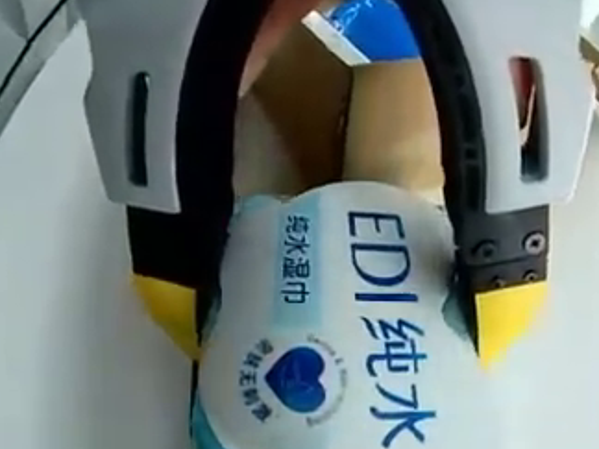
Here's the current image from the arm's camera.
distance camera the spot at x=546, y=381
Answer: About 14.8 centimeters
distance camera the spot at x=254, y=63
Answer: About 9.9 centimeters
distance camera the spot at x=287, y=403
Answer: About 8.1 centimeters
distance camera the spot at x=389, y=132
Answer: About 16.1 centimeters
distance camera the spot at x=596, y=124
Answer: About 27.3 centimeters
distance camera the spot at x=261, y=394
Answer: About 8.3 centimeters
